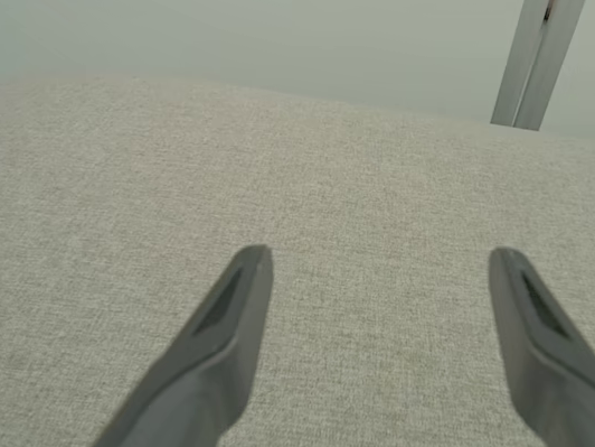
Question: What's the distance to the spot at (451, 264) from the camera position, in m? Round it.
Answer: About 0.28 m.

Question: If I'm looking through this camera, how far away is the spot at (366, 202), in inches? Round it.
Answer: About 13 in.

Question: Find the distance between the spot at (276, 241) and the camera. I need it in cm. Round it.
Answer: About 29 cm.

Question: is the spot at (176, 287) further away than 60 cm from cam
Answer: No.

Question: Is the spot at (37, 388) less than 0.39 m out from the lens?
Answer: Yes.

